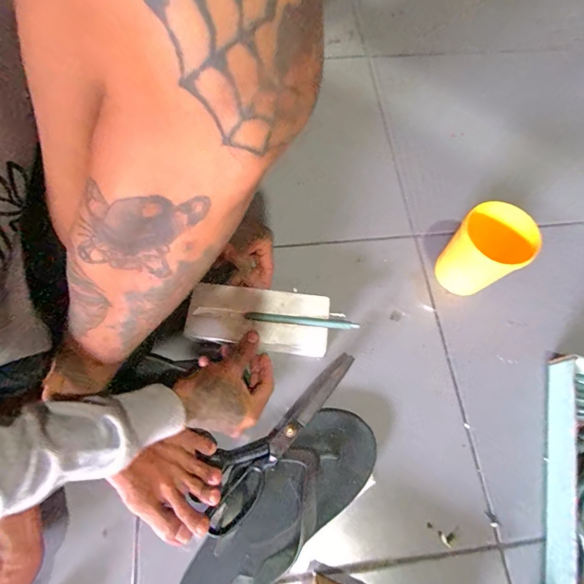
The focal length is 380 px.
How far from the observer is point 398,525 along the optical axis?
450 mm

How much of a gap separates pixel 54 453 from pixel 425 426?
15.73 inches

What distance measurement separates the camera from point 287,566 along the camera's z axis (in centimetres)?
41.3

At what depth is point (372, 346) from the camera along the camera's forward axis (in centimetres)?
53.0

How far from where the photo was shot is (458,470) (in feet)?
1.540

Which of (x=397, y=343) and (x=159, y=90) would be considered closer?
(x=159, y=90)

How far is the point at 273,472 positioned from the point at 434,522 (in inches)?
7.54

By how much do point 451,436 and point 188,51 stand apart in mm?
503

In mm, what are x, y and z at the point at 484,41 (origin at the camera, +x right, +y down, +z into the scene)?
(457, -594, 869)

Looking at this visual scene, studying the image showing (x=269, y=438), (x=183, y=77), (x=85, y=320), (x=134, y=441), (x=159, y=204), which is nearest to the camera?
(x=183, y=77)

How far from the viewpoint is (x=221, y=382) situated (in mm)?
434

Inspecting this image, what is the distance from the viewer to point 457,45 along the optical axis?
2.925 ft

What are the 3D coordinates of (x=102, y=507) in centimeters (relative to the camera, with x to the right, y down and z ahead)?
(-21.6, 24.3, 45.1)

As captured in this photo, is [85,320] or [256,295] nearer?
[85,320]

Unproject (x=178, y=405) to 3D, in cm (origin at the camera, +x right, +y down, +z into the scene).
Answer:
(-10.8, 10.7, 37.0)

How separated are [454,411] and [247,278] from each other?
31.8 centimetres

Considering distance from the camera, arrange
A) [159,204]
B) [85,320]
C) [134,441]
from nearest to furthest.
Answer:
[159,204] → [85,320] → [134,441]

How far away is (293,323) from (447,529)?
11.42 inches

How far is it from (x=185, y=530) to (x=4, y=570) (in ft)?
0.512

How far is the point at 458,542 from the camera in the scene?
440 millimetres

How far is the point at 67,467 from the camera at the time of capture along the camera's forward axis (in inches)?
12.13

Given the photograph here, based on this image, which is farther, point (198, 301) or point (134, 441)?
point (198, 301)

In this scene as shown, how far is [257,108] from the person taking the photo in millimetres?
143
